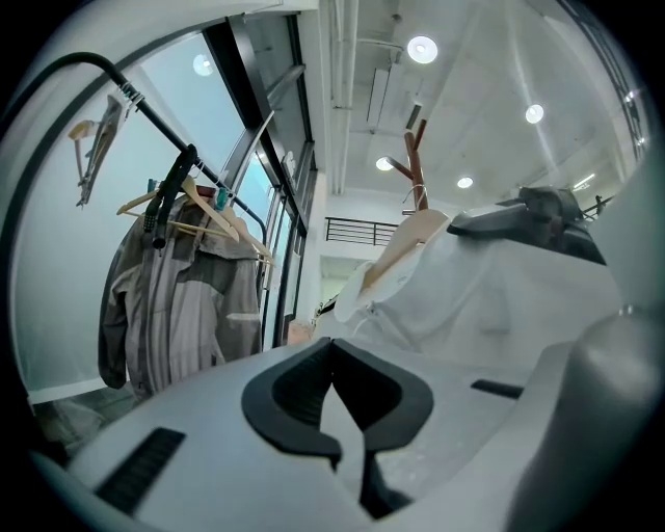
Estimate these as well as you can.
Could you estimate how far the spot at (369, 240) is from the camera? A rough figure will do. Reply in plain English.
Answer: Estimated at 4.7 metres.
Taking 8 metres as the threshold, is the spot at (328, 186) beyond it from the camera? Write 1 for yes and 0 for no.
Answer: 0
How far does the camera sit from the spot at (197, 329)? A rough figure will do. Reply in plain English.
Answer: That's 0.3 metres.
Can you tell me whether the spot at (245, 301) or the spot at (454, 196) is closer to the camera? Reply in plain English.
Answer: The spot at (245, 301) is nearer the lens.
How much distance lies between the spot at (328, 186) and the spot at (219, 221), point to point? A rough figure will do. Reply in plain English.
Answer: Approximately 4.9 metres.
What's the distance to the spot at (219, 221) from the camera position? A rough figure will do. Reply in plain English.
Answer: Close to 0.3 metres.
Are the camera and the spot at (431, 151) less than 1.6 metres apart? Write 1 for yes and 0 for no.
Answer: 0
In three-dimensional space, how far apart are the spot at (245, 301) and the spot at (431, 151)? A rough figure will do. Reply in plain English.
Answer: 5.2 metres
